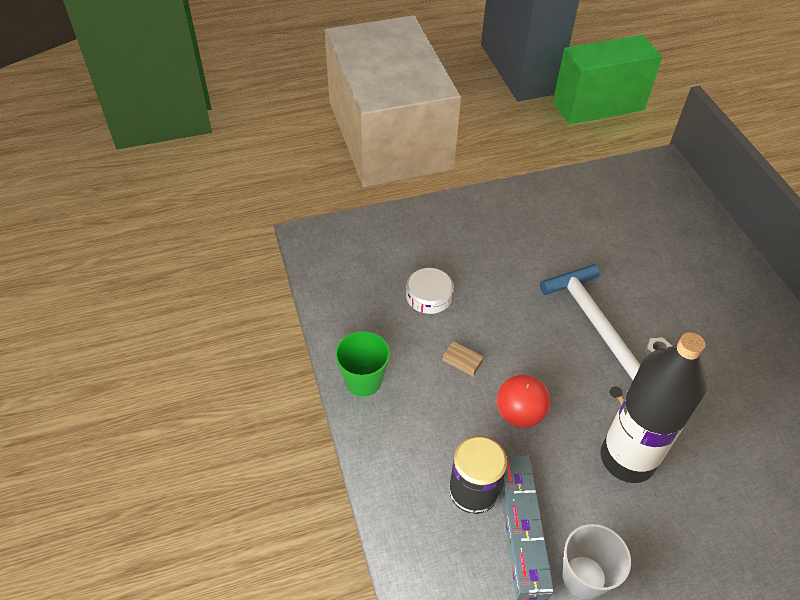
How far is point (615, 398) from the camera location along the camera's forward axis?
49.05 inches

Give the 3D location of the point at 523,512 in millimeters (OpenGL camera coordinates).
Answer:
(177, -304, -1081)

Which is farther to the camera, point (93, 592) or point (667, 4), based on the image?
point (667, 4)

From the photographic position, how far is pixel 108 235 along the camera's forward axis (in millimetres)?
2298

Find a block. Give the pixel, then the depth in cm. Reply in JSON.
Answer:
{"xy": [463, 358], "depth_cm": 126.7}

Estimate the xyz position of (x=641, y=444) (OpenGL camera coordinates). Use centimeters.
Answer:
(34.0, -20.4, -106.4)

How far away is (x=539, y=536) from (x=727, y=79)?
93.26 inches

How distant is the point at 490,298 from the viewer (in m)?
1.372

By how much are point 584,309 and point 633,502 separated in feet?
1.163

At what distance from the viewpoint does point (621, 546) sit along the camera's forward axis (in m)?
1.013

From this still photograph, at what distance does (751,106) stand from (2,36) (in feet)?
8.962

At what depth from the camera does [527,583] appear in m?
1.020

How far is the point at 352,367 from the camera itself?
126.3 centimetres

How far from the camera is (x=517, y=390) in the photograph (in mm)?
1164

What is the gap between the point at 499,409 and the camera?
1.187 m

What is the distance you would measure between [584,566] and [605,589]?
98 millimetres

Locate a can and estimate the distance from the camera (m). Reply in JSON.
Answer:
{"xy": [477, 474], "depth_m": 1.039}

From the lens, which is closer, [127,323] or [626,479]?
[626,479]

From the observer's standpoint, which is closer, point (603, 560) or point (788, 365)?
point (603, 560)
